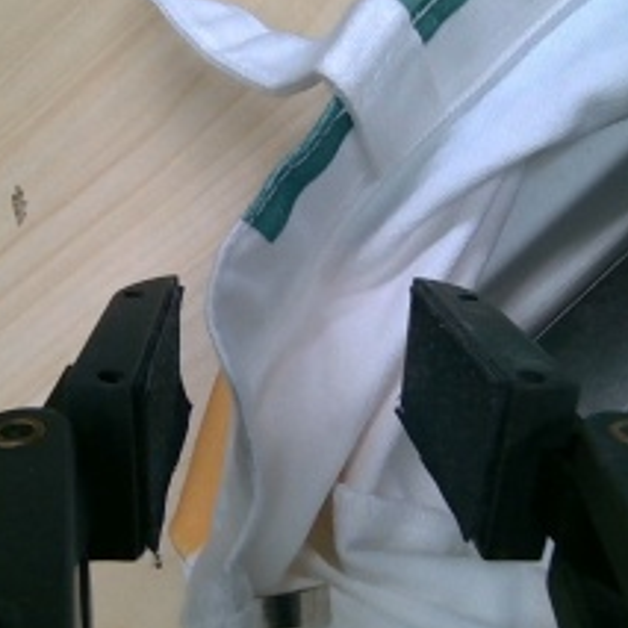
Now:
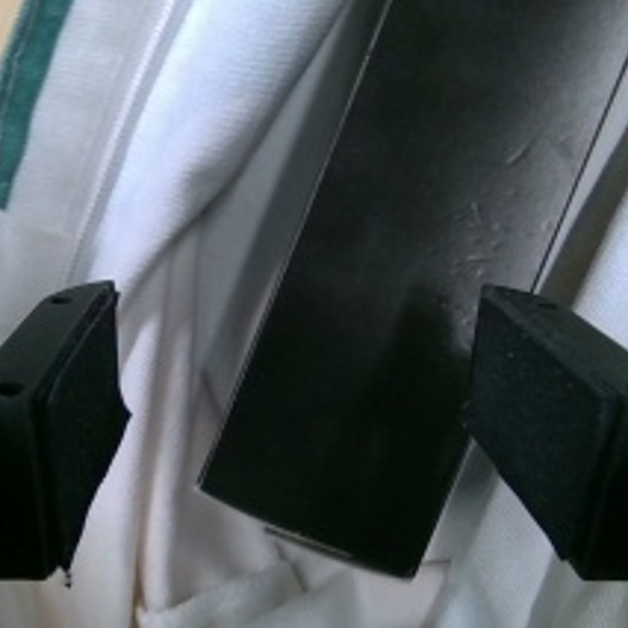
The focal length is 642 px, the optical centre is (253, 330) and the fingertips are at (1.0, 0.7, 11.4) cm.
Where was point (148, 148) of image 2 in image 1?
[553, 61]
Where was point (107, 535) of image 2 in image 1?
[347, 402]
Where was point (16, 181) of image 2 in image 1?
[443, 25]
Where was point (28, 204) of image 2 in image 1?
[437, 53]
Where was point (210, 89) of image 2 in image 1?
out of view
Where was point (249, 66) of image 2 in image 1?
out of view
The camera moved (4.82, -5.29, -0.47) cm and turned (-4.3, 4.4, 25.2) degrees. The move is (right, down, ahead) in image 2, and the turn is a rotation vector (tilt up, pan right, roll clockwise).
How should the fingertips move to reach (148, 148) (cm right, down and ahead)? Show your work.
In image 1: (553, 61)
Lens distortion: small
Corrected for the turn = (553, 61) rotated by (4.3, -4.4, -25.2) degrees = (354, -83)
Parallax in y = -83 − 148 = -231 px
Pixels from centre = -83 − 330 = -413 px
Depth = (focal length × move down − pixels from centre × move ahead) / parallax = (642 × (-5.29) − (-413) × (-0.47)) / (-231) = (-3396.18 − 194.11) / (-231) = -3590.29 / (-231) = 15.5 cm
Right of the camera = (x − centre x) × depth / focal length = (148 − 253) × 15.5 / 642 = -2.5 cm
Down from the camera = (y − centre y) × depth / focal length = (148 − 330) × 15.5 / 642 = -4.4 cm
From the fingertips = (right, down, depth) − fingertips = (-2.5, -4.4, 15.5) − (1.0, 0.7, 11.4) = (-3.5, -5.1, 4.1) cm
Would closing now pinch that exact spot? no
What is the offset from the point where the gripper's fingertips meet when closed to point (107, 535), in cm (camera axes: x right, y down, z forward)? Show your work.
In image 1: (347, 402)
Lens distortion: small
Corrected for the turn = (347, 402) rotated by (4.3, -4.4, -25.2) degrees = (309, 319)
Parallax in y = 319 − 535 = -216 px
Pixels from centre = 319 − 330 = -11 px
Depth = (focal length × move down − pixels from centre × move ahead) / parallax = (642 × (-5.29) − (-11) × (-0.47)) / (-216) = (-3396.18 − 5.17) / (-216) = -3401.35 / (-216) = 15.7 cm
Right of the camera = (x − centre x) × depth / focal length = (107 − 253) × 15.7 / 642 = -3.6 cm
Down from the camera = (y − centre y) × depth / focal length = (535 − 330) × 15.7 / 642 = 5.0 cm
From the fingertips = (right, down, depth) − fingertips = (-3.6, 5.0, 15.7) − (1.0, 0.7, 11.4) = (-4.6, 4.3, 4.3) cm
Would closing now pinch that exact spot? no
